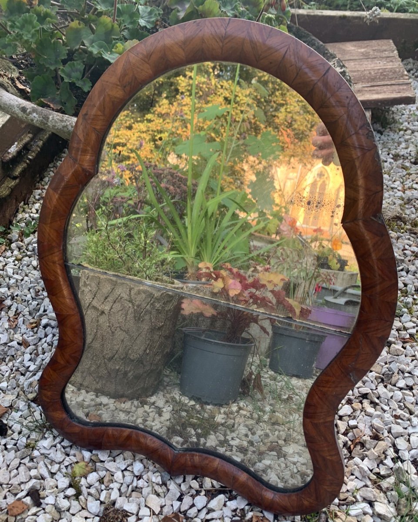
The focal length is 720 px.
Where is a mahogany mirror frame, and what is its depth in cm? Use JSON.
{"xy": [356, 226], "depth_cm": 82.6}
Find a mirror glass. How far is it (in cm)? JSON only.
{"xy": [213, 269], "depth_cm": 90.6}
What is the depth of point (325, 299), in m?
0.865
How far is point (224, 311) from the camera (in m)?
0.919
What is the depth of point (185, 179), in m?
0.904
